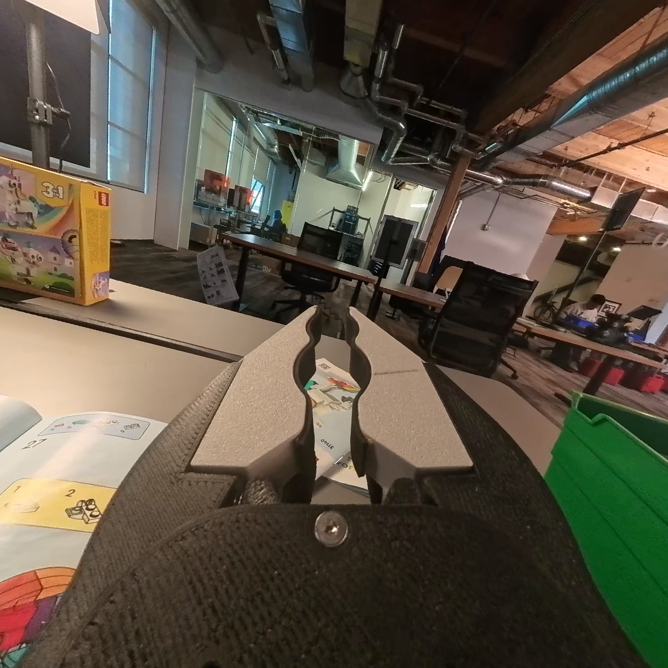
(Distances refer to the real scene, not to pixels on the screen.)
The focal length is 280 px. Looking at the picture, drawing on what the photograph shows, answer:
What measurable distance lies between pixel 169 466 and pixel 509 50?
466.1 cm

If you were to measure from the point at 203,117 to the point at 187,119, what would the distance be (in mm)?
431

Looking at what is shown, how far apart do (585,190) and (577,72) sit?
2417mm

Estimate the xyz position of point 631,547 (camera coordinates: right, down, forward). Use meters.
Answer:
(0.153, 0.110, 0.144)

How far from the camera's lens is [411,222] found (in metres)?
1.82

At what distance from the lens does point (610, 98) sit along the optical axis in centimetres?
235.6

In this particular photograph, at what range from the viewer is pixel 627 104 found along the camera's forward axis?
2.35 meters

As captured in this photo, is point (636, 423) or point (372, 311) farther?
point (372, 311)

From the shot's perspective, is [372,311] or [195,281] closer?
[372,311]

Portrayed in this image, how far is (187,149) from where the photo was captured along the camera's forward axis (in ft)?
14.30

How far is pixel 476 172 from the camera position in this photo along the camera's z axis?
14.950 ft

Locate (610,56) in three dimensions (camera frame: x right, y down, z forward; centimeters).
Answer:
(260.5, -261.2, 263.8)

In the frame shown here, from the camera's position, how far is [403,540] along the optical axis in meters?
0.05

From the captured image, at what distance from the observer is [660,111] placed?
3016mm

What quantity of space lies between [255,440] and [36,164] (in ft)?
2.43

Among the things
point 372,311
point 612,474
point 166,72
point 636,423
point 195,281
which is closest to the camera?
point 612,474

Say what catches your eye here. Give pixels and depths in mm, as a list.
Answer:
- yellow set box (54, 235): 315 mm
- grey table (90, 347): 271 mm
- open instruction booklet (61, 480): 141 mm

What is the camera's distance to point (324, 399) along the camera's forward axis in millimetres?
289
